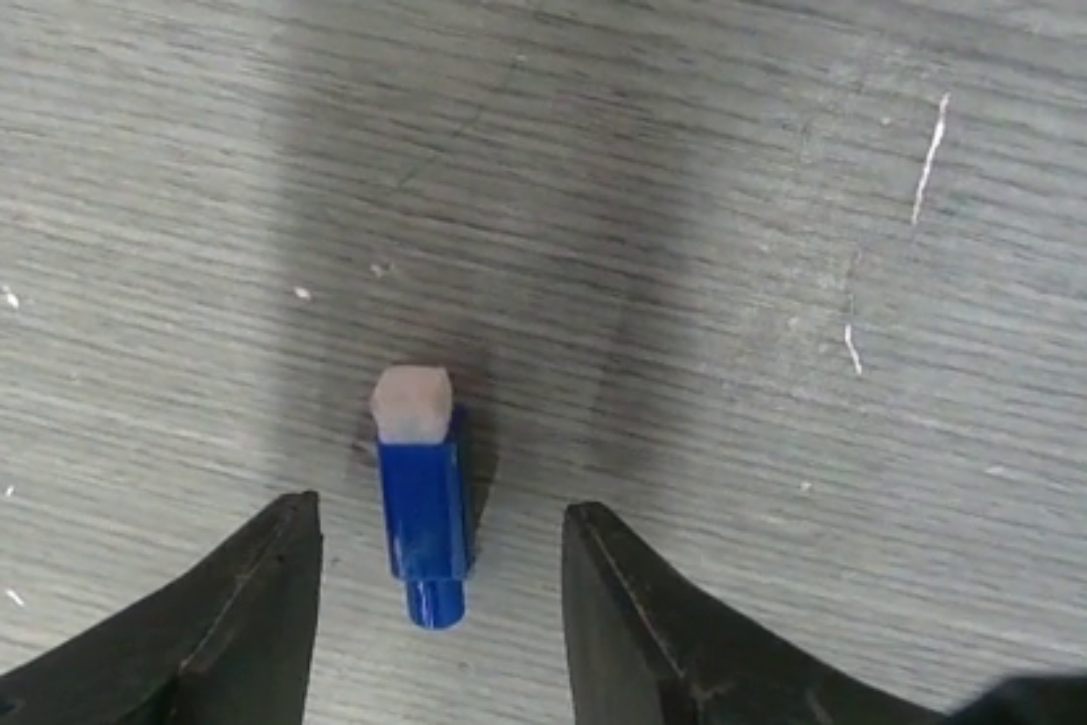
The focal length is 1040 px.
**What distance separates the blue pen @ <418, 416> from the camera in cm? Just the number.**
14.2

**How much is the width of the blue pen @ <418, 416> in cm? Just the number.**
1.2

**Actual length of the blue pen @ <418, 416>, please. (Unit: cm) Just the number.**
4.0

